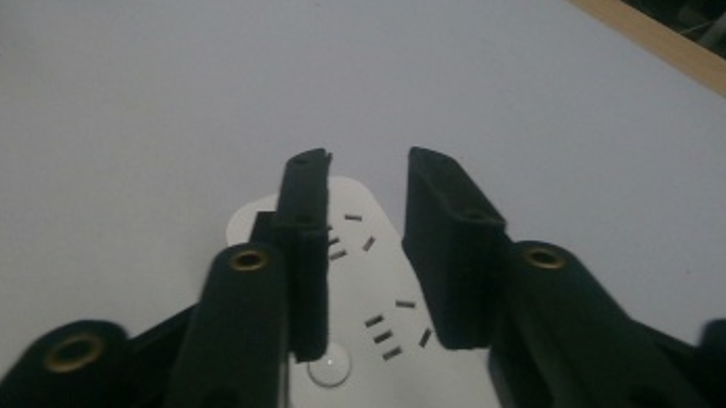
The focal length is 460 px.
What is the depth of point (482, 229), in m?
0.074
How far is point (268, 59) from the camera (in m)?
0.304
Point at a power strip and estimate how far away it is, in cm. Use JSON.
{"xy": [388, 367], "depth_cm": 15.8}
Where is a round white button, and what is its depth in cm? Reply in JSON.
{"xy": [331, 369], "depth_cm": 15.4}
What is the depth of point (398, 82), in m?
0.306
